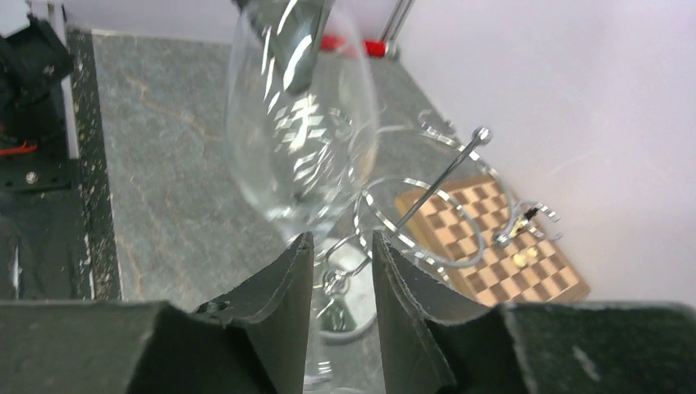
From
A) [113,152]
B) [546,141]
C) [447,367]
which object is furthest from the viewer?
[546,141]

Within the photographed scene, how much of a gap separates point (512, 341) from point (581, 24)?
2.503 ft

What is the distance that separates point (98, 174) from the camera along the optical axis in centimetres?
46.1

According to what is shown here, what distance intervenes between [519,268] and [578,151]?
24.3cm

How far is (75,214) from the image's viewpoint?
0.415 m

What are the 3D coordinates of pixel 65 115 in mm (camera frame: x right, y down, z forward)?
(-393, -116, 491)

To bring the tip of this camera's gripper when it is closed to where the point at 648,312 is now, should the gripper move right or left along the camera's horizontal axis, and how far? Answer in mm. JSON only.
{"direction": "right", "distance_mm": 30}

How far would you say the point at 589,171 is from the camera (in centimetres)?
62.7

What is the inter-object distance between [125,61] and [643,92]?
84.5cm

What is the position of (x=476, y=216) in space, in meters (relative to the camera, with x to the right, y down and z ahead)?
(0.239, 0.033, 0.650)

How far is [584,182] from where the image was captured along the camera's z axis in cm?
63.6

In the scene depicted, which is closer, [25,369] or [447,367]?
[25,369]

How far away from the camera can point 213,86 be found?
639 mm

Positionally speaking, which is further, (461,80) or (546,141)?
(461,80)

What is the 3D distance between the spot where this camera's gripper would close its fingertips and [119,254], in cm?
37.3

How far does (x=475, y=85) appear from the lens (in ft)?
2.599

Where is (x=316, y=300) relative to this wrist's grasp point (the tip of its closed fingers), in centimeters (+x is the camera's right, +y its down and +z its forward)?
(-3.7, 11.2, 29.9)

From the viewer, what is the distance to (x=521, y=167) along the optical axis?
73.0cm

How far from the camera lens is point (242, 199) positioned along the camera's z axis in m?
0.516

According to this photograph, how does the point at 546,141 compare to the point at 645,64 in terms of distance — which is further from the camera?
the point at 546,141

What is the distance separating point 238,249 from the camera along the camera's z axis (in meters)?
0.467

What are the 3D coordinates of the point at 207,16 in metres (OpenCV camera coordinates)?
(-0.293, -0.382, 0.740)

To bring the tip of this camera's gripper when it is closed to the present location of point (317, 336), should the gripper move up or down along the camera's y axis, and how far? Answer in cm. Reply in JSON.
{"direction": "down", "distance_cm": 15.0}

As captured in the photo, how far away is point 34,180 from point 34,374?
514mm

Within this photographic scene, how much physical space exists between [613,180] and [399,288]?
68.0cm

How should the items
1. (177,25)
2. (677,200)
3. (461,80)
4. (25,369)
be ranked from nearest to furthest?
(25,369) < (677,200) < (177,25) < (461,80)

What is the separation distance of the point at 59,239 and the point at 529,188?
774mm
